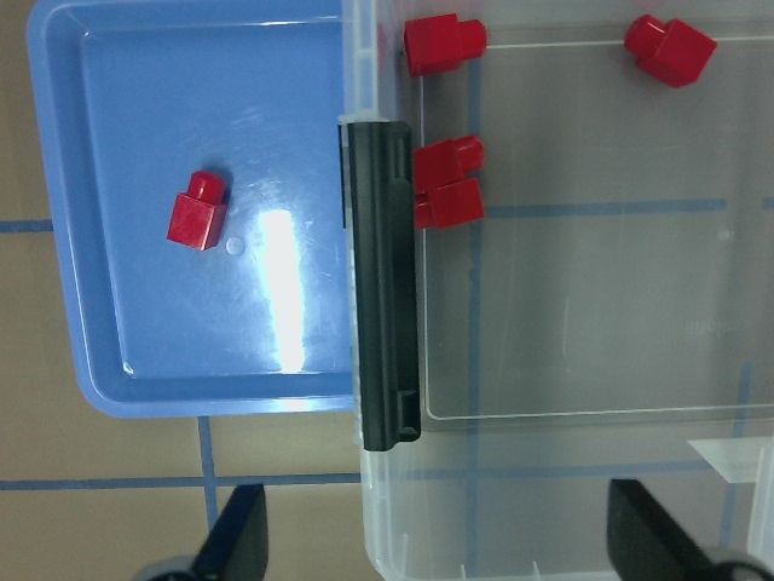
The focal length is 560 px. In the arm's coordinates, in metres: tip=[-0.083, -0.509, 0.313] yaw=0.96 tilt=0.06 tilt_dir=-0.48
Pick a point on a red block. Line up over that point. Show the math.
Red block: at (673, 51)
Where the gripper would land: (413, 356)
Offset right in the image ≈ 0.187 m
Offset up in the image ≈ 0.175 m
Image right, in the arm's axes = (cos(yaw), sin(yaw)) = (cos(0.96), sin(0.96)) = (0.574, 0.819)
Image up, in the arm's axes = (-sin(yaw), cos(yaw)) = (-0.819, 0.574)
Move = offset right · image right + offset up · image up = 0.187 · (0.574, 0.819) + 0.175 · (-0.819, 0.574) = (-0.036, 0.254) m
Goal = tip + move = (-0.083, -0.509) + (-0.036, 0.254) = (-0.119, -0.255) m
Length of the move = √((-0.036)² + 0.254²) = 0.257 m
Lined up before moving (within 0.02 m)? 0.257 ≥ 0.02, so no
